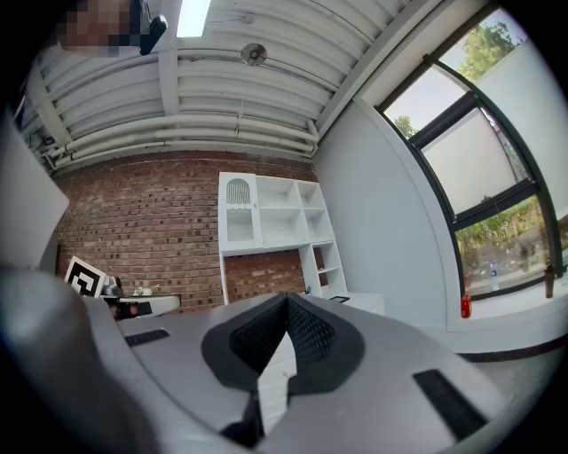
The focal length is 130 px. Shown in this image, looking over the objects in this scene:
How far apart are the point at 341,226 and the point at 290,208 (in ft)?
2.290

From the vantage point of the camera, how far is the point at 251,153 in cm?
157.4

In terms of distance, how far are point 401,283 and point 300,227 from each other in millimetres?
1006

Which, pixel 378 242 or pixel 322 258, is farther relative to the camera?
pixel 322 258

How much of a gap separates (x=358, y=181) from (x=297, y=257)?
100.7 centimetres

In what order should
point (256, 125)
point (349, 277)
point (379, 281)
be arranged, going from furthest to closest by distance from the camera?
point (349, 277) → point (256, 125) → point (379, 281)

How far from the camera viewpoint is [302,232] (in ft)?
3.863

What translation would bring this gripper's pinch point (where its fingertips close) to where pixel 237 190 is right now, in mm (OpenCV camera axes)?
(-382, -347, 893)

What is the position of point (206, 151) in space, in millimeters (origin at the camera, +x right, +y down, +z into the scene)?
(-959, -912, 1331)

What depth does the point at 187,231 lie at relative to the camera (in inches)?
40.01

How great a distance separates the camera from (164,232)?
3.048 ft

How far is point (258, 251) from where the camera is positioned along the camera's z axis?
1.041 meters

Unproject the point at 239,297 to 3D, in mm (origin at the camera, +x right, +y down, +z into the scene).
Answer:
(-401, 590, 1018)

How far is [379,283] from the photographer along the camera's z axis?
104.0 cm

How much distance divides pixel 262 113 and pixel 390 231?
188.9 centimetres

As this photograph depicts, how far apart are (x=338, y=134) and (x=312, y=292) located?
180.3cm

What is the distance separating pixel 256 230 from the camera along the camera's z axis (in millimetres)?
944

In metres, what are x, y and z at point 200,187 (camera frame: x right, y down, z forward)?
(-0.869, -0.401, 1.179)

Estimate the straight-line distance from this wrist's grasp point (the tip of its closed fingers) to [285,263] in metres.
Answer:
1.206

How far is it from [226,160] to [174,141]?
634mm

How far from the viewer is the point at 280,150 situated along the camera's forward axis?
1.571 m

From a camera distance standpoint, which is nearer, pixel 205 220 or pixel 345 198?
pixel 205 220

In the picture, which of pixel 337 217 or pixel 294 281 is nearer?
pixel 294 281

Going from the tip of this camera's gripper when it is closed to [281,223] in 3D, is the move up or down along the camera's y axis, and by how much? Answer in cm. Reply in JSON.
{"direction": "up", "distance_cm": 9.8}

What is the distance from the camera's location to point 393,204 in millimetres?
941

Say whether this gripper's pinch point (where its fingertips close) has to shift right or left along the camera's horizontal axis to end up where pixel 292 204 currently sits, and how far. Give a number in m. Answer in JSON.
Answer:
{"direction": "right", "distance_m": 0.063}

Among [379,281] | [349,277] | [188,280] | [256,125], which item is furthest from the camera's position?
[349,277]
